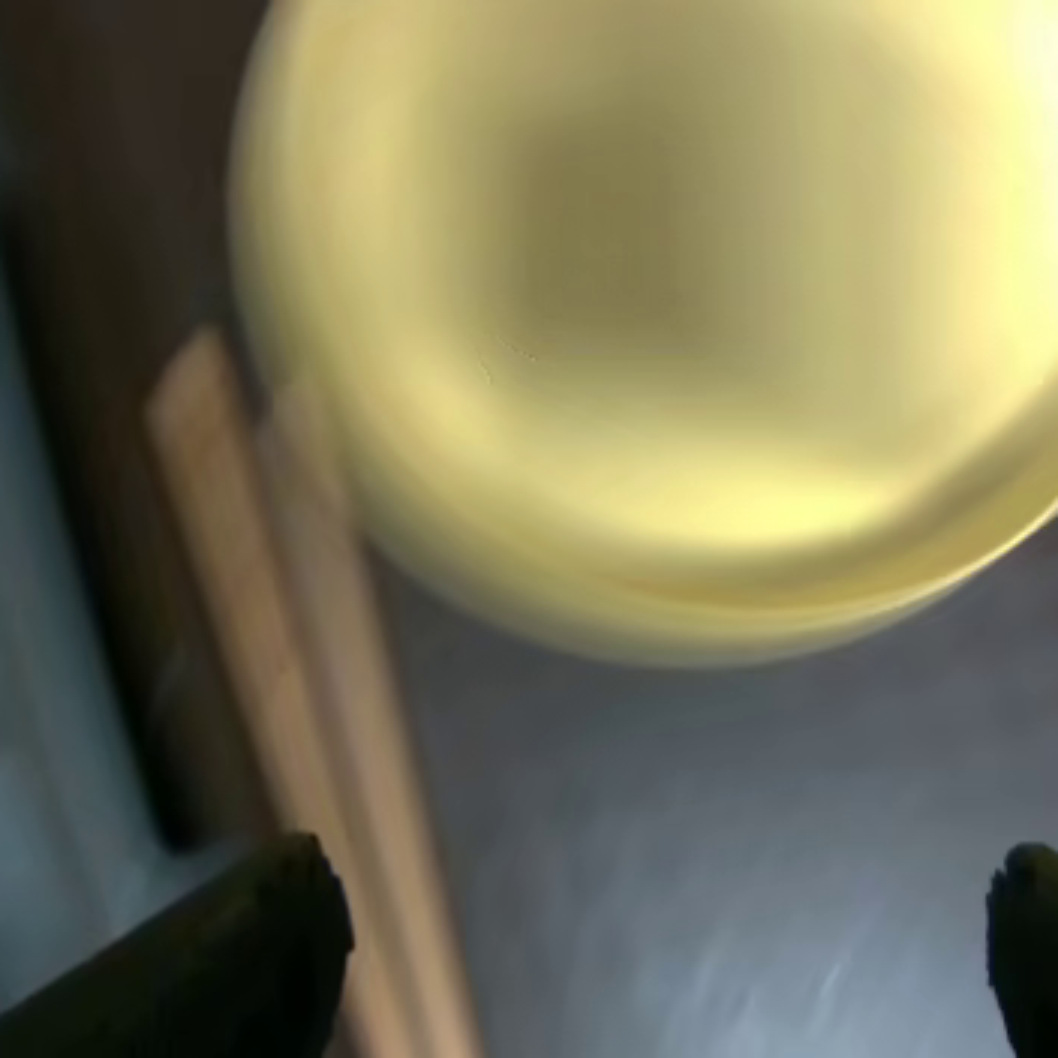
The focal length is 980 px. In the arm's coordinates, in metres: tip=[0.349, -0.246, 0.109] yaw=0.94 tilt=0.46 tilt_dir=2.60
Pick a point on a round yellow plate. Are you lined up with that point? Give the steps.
Round yellow plate: at (728, 275)
Where the gripper would land: (683, 699)
Offset right in the picture ≈ 0.009 m
Offset up in the picture ≈ 0.091 m
Picture right, in the arm's axes = (cos(yaw), sin(yaw)) = (cos(0.94), sin(0.94)) = (0.590, 0.808)
Picture up, in the arm's axes = (-sin(yaw), cos(yaw)) = (-0.808, 0.590)
Move = offset right * picture right + offset up * picture up = 0.009 * (0.590, 0.808) + 0.091 * (-0.808, 0.590) = (-0.068, 0.061) m
Target = tip + move = (0.349, -0.246) + (-0.068, 0.061) = (0.281, -0.185) m
Distance to move = sqrt((-0.068)^2 + 0.061^2) = 0.091 m
Lined up (within 0.02 m)? 0.091 >= 0.02, so no
